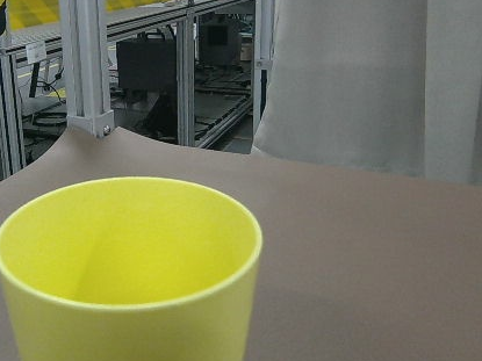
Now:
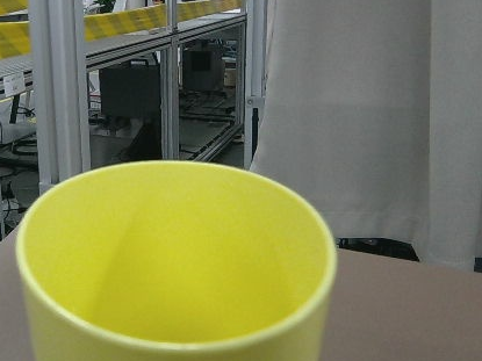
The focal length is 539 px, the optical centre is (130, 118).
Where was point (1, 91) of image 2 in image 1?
[24, 58]
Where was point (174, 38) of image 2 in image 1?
[190, 11]
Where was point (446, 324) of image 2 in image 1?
[398, 213]
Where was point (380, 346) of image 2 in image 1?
[341, 226]
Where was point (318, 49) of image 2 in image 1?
[323, 13]
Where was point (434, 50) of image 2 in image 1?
[430, 11]
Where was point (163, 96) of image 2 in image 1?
[178, 68]
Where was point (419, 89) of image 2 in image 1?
[418, 50]
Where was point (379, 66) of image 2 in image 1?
[380, 28]
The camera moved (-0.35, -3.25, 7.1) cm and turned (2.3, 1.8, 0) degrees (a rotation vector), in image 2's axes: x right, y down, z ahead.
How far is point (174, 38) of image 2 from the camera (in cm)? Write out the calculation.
Match in image 1: (190, 11)
Lens distortion: small
Corrected for the turn = (190, 11) rotated by (-2.3, -1.8, 0) degrees = (173, 34)
Shift in y = 34 - 38 = -4 px, too small to triangulate
Depth by eye ≈ 223.4 cm
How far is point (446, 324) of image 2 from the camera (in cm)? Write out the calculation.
Match in image 1: (398, 213)
Lens distortion: small
Corrected for the turn = (398, 213) rotated by (-2.3, -1.8, 0) degrees = (379, 234)
Shift in y = 234 - 324 = -90 px
Pixels from centre = 234 - 118 = 116 px
Depth = (focal length * move down - pixels from centre * move ahead) / shift = (539 * (-3.25) - 116 * 7.1) / (-90) = (-1751.75 - 823.6) / (-90) = -2575.35 / (-90) = 28.6 cm
